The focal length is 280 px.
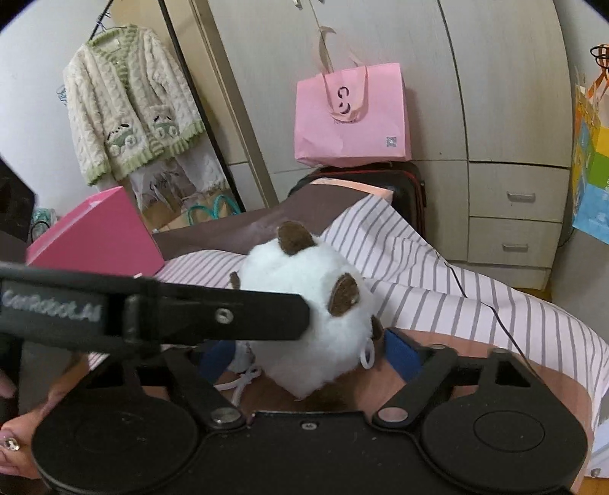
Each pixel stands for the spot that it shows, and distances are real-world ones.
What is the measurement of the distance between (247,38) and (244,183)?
688 mm

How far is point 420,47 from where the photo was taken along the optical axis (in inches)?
21.11

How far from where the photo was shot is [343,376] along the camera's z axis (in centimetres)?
14.9

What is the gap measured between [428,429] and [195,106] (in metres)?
1.232

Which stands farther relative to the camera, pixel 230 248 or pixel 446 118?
pixel 446 118

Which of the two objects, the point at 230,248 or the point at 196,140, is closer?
the point at 230,248

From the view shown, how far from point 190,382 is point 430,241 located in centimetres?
99.8

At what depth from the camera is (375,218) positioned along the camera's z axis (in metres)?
0.335

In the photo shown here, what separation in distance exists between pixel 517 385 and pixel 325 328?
7.7 centimetres

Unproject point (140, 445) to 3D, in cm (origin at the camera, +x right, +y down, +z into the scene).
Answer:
(-3.3, 3.5, 4.2)

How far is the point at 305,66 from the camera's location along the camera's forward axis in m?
0.698

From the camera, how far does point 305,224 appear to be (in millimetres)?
357

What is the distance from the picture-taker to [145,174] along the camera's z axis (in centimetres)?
120.6

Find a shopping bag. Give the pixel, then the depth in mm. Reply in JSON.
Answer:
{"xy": [352, 118], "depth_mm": 649}

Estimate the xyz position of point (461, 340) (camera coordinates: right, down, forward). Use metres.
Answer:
(0.090, 0.040, 0.145)

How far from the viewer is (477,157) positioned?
26.60 inches

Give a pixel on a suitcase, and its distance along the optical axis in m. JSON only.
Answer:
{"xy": [403, 183], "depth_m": 0.648}

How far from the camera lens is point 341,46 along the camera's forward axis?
615mm
